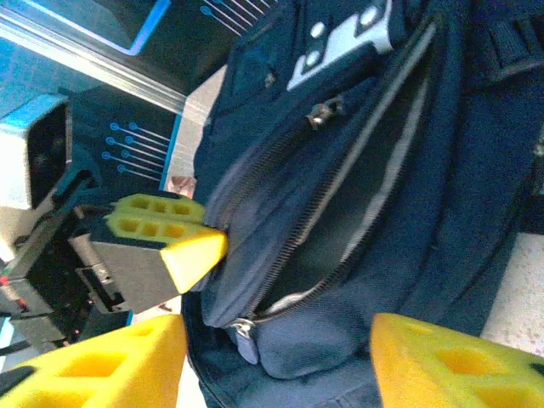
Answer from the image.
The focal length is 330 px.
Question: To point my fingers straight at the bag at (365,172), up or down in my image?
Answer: Up

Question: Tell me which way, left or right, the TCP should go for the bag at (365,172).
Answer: Right

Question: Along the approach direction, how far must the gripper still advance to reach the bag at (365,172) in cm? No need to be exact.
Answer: About 7 cm

